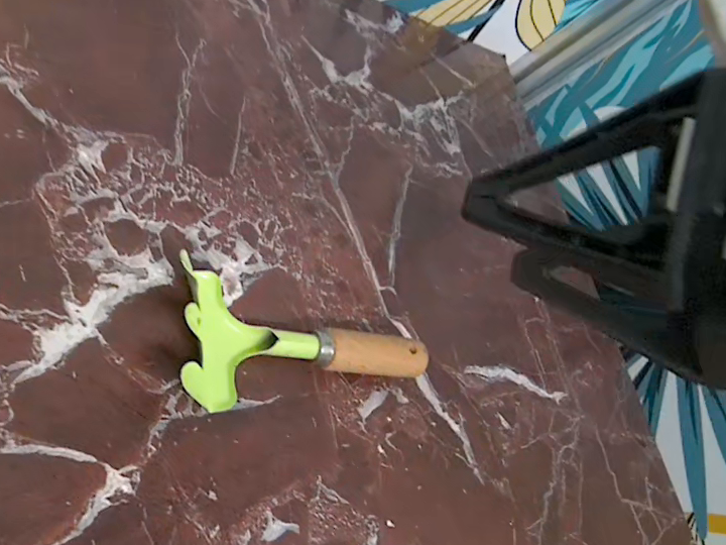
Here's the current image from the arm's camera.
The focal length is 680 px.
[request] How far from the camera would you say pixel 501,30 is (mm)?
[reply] 773 mm
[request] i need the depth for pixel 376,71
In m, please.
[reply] 0.600 m
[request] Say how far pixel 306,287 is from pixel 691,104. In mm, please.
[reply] 225 mm
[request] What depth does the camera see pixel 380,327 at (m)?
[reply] 0.467 m
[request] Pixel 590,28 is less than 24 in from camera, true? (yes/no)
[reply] no
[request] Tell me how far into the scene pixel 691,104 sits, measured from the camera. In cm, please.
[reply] 25.2 cm
